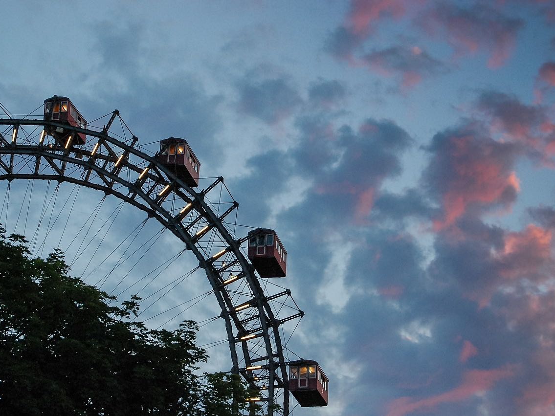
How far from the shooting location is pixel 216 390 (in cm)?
5344

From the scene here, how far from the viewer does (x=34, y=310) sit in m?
50.6

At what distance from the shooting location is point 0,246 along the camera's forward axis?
5235 cm

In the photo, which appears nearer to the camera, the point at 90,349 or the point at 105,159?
the point at 90,349

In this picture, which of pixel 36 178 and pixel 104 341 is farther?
pixel 36 178

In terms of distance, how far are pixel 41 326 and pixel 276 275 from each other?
2694 centimetres

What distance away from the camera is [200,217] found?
69377 millimetres

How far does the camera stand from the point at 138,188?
68.4 meters

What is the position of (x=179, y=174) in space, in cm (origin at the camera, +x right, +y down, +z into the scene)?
(-778, -268, 6906)

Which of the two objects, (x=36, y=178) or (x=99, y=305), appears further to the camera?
(x=36, y=178)

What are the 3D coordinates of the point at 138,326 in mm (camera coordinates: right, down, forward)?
(-8733, 7445, 54408)

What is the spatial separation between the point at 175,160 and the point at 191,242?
6.63 meters

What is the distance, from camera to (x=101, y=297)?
53.4 meters

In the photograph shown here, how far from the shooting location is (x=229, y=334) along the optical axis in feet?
225

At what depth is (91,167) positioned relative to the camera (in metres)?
67.4

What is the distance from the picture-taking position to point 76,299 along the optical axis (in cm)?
5153

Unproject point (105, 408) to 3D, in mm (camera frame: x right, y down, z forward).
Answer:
(-9612, 11226, 48627)

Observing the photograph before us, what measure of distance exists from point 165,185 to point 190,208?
2.69m

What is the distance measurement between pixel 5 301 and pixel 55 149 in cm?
2254

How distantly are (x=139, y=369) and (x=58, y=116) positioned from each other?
88.7ft

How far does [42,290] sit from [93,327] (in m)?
3.67
